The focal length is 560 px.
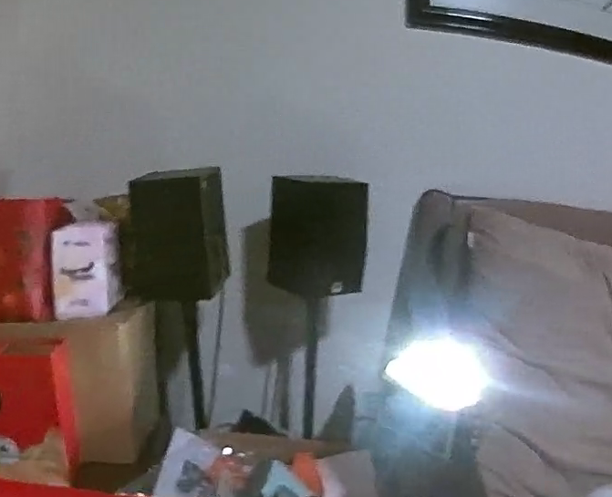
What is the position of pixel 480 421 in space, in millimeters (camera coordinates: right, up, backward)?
(223, -209, -660)

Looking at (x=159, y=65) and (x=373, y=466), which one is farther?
(x=159, y=65)

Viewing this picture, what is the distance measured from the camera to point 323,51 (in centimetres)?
119.5

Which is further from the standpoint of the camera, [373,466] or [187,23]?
[187,23]

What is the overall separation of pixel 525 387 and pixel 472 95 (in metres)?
0.644

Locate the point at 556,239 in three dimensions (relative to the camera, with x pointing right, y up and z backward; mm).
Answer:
(475, 35, -997)

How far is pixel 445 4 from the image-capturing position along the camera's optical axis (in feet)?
3.820

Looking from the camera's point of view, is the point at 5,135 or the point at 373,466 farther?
the point at 5,135

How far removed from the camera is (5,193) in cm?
121.1

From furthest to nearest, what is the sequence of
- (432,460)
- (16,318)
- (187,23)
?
(187,23), (16,318), (432,460)

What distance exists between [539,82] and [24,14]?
3.958ft

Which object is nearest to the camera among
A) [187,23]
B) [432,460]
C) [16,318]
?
[432,460]

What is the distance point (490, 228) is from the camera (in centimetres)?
101.7

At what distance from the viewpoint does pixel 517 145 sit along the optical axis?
3.896 feet

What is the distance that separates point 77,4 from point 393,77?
750mm

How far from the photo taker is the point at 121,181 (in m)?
1.232

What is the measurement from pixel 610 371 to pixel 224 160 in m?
0.893

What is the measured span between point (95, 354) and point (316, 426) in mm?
594

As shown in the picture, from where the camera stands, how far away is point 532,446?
83.3 cm

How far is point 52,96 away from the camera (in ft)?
3.959

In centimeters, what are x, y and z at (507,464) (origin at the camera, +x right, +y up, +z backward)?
(33.8, -33.7, -82.9)

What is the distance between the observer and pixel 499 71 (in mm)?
1172

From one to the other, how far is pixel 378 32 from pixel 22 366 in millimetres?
977
